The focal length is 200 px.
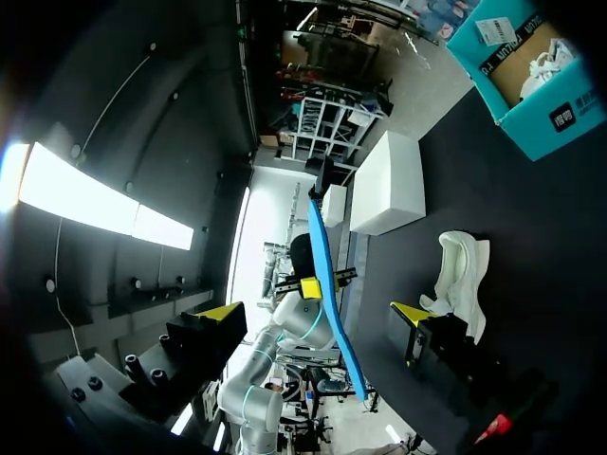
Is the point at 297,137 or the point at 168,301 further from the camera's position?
the point at 297,137

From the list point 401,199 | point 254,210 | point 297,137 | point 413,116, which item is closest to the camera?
point 401,199

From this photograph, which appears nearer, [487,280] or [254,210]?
[487,280]

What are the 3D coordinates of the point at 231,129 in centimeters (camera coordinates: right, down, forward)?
(-194.6, -235.3, 377.1)

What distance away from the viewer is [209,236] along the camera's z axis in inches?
180.84

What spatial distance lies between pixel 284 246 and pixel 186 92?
304.6cm

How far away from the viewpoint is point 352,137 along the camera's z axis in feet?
13.650

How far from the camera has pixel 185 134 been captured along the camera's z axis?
259.3 centimetres

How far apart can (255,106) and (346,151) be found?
8.074ft

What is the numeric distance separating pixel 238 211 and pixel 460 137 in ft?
16.542

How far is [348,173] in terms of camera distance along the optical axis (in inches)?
165.44

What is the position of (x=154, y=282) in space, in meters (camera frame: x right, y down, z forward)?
(-2.718, 0.809, 2.407)

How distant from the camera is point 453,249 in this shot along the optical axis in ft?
1.174

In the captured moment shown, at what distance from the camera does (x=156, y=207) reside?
235.2 cm

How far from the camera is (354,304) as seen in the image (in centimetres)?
107.3

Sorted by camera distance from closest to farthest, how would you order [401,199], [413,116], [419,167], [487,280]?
1. [487,280]
2. [401,199]
3. [419,167]
4. [413,116]

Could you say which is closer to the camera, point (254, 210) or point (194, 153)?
point (194, 153)

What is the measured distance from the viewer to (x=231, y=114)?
332.1 centimetres

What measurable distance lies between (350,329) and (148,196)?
10.159ft

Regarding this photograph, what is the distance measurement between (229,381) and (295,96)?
354.4cm

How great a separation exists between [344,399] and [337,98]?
5.059 m

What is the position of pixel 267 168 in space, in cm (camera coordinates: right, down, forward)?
(-134.1, -174.6, 504.0)

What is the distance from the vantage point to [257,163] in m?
5.037
